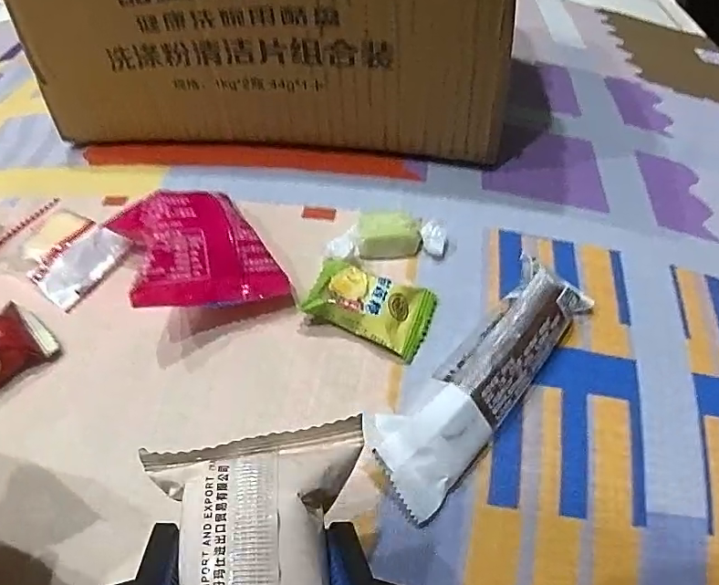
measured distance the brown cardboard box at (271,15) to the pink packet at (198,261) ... 11 cm
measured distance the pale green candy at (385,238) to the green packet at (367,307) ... 4 cm
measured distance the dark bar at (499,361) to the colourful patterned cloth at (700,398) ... 8 cm
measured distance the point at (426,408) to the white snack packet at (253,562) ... 8 cm
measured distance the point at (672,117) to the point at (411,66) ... 20 cm
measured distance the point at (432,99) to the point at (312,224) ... 7 cm
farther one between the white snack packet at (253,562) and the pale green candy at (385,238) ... the pale green candy
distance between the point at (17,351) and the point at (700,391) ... 25 cm
